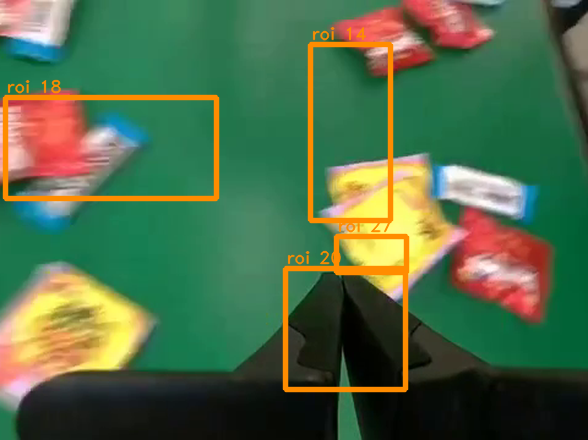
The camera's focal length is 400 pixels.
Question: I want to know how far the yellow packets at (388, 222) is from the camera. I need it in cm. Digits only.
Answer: 29.8

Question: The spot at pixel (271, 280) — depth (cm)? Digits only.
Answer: 28.7

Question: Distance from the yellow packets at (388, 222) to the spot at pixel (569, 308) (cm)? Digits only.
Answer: 17.0

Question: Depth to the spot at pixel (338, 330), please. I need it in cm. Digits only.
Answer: 7.1

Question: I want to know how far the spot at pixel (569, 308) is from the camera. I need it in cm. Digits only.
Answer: 31.5

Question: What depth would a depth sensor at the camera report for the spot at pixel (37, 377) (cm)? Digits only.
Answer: 23.8

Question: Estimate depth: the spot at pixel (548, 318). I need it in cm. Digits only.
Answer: 30.9

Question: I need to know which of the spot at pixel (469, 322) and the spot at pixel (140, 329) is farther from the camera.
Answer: spot at pixel (469, 322)

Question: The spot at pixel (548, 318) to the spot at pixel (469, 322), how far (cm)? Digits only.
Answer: 7.0

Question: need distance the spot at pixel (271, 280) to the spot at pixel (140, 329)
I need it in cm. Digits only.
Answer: 9.2

